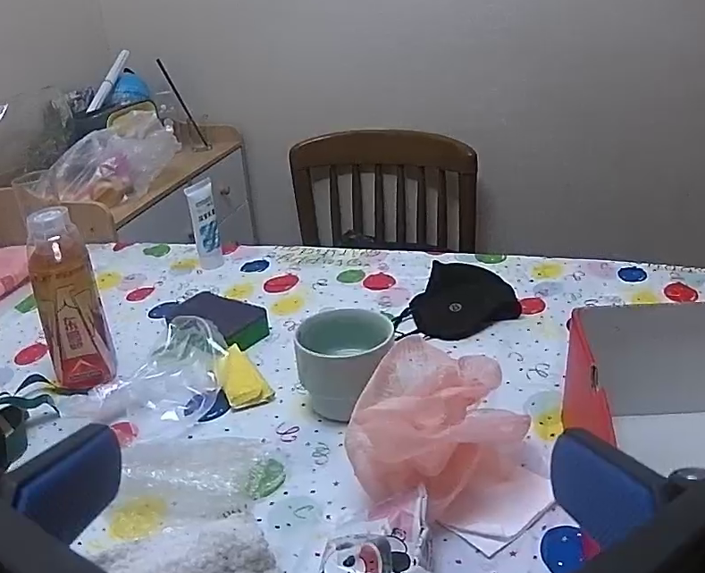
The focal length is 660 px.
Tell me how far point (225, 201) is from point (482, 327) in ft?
3.028

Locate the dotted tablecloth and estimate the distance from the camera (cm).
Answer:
(605, 285), 76.1 cm

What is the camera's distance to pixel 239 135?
61.72 inches

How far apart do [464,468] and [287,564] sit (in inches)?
5.39

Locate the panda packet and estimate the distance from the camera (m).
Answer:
(373, 567), 0.386 m

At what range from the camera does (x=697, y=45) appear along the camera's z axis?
4.107ft

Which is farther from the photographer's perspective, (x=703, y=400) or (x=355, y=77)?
(x=355, y=77)

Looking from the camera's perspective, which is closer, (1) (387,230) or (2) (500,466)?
(2) (500,466)

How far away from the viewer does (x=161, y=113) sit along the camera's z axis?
4.877ft

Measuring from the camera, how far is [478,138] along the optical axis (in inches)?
57.51

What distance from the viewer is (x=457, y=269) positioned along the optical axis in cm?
77.3

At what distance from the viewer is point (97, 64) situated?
1513 mm

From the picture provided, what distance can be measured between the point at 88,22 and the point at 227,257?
0.917 meters

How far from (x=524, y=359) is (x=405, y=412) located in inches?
10.01

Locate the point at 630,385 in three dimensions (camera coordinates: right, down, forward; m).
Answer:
(0.233, 0.083, 0.521)

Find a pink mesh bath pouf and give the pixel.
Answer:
[431, 428]

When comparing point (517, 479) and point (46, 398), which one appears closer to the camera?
point (517, 479)

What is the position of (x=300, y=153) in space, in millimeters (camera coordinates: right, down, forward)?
(-119, -307, 1519)

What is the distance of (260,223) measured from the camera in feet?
5.494

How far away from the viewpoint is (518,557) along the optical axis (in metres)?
0.414
